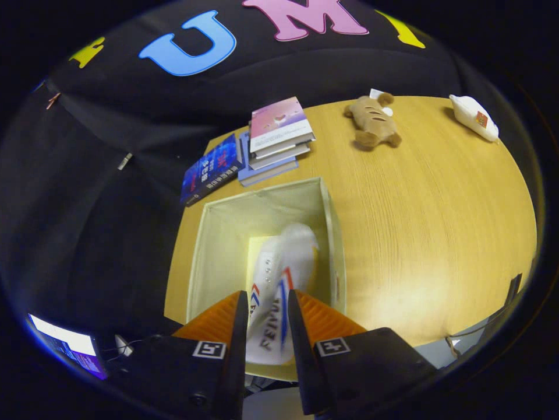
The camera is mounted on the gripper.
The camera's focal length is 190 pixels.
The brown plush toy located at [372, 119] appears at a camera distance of 15.1 inches.
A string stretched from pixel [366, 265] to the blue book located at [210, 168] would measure 19.9 inches.
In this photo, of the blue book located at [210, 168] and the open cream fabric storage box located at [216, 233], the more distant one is the blue book.
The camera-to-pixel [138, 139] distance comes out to 26.7 inches.
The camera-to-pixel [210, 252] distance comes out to 10.2 inches.
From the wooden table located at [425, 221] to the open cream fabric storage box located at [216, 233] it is 15.0 inches.
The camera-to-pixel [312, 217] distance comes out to 12.3 inches.
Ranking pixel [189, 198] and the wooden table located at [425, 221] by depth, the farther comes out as pixel [189, 198].
